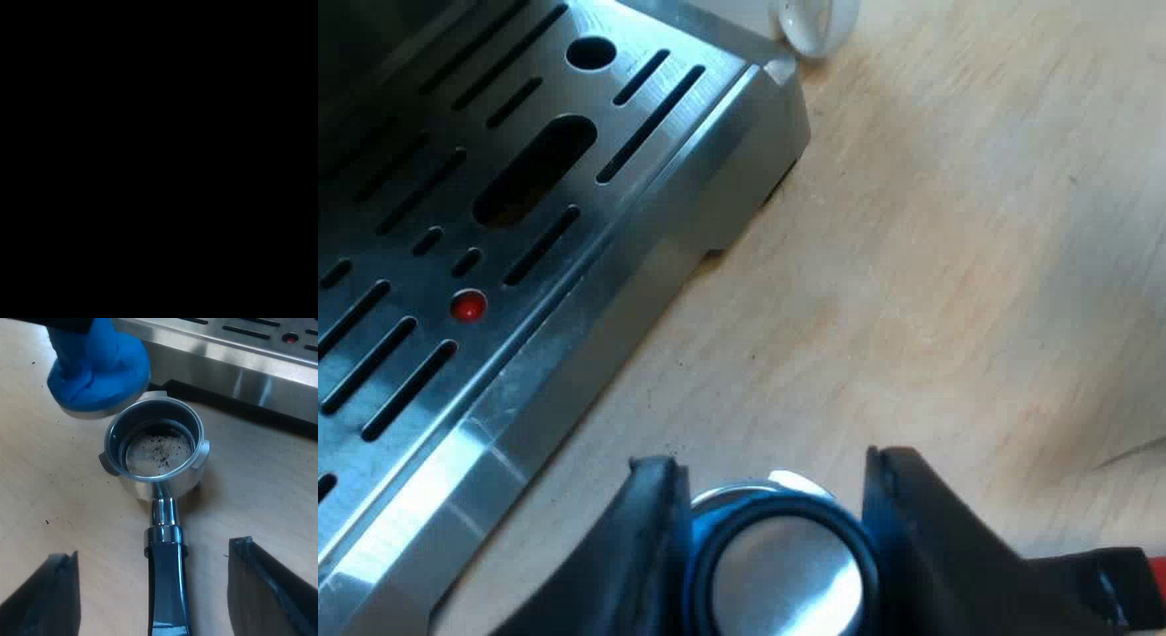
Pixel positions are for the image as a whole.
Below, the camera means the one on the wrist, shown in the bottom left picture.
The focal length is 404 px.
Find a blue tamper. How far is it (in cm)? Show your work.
Position in the image: (100, 374)
Edges: (53, 365), (150, 365)
Size in the image = 150 - 53 = 97 px
Actual size: about 4.7 cm
Depth = focal length * actual size / size in the image = 404 * 4.7 / 97 = 19.6 cm
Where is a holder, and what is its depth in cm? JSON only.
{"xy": [156, 454], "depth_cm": 25.5}
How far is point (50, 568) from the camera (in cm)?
10.4
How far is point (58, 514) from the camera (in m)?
0.298
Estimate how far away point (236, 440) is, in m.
0.308
